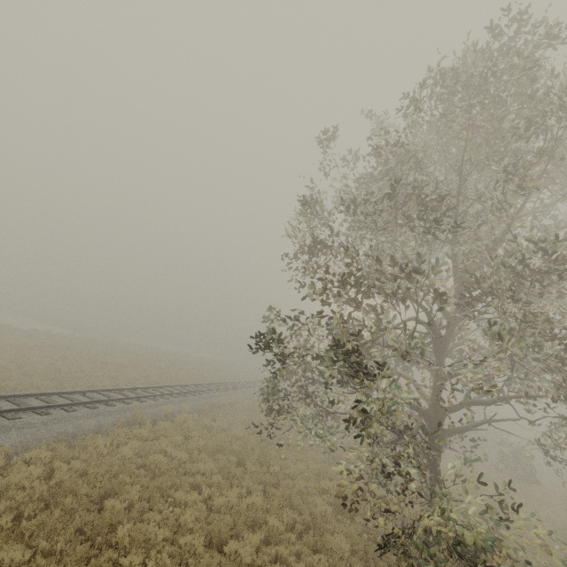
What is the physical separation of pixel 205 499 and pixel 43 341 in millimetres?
29074

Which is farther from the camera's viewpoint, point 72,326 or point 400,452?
point 72,326

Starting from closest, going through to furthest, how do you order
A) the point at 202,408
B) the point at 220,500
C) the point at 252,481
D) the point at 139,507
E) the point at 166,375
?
the point at 139,507 < the point at 220,500 < the point at 252,481 < the point at 202,408 < the point at 166,375

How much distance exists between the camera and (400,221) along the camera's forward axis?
25.7 ft

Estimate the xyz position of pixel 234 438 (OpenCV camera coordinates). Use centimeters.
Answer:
(-264, 830, 1523)

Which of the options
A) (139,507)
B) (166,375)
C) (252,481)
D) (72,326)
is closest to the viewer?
(139,507)

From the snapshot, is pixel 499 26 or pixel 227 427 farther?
pixel 227 427

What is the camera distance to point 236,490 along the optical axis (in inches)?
368

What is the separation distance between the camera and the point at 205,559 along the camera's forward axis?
621 cm

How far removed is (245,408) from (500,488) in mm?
17946

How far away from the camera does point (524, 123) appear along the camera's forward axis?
688cm

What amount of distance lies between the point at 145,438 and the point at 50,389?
7.21m

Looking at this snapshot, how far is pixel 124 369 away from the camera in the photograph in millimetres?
25547

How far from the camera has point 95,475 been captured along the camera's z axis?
28.7 feet

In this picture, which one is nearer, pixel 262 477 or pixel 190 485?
pixel 190 485

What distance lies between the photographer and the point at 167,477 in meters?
9.33

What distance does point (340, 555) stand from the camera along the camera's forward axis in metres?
7.56

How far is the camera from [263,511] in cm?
877

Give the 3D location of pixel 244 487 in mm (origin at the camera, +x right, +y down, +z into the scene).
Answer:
(-1385, 7338, 10188)

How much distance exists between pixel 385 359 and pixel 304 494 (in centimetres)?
737

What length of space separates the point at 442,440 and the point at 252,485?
7.19m

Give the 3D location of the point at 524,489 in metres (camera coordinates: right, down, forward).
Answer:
(16.62, 14.24, 19.59)
